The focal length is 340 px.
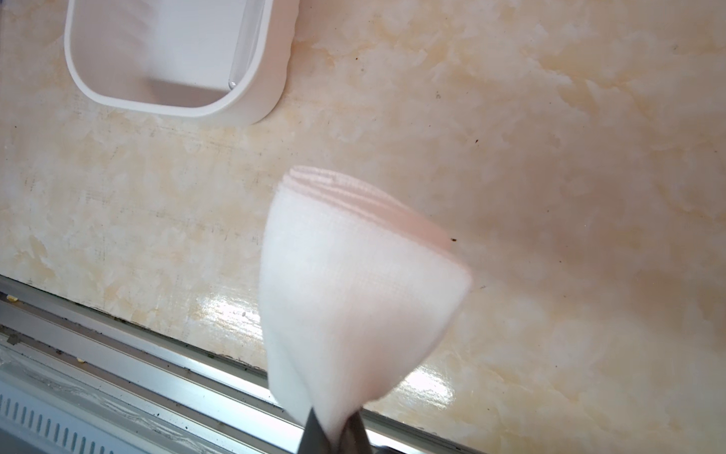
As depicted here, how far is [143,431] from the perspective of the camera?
0.280 meters

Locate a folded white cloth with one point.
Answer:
[351,296]

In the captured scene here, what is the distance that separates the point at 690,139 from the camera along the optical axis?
0.231 metres

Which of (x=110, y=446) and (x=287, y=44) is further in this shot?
(x=110, y=446)

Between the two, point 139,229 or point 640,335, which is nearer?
point 640,335

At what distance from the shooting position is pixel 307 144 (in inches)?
10.45

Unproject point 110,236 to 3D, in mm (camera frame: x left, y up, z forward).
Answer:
(236, -8, 291)

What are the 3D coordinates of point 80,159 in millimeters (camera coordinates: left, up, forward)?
(273, 61, 298)

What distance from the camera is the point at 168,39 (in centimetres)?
28.6

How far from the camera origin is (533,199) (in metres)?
0.242

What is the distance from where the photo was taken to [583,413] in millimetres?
233

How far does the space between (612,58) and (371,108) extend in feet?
0.517

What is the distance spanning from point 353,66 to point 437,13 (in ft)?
0.224

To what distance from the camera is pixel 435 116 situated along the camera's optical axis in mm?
252

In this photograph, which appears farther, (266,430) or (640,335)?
(266,430)

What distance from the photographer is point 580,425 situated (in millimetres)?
233

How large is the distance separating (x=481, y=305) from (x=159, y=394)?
0.279 m

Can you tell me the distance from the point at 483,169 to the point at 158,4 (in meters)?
0.311
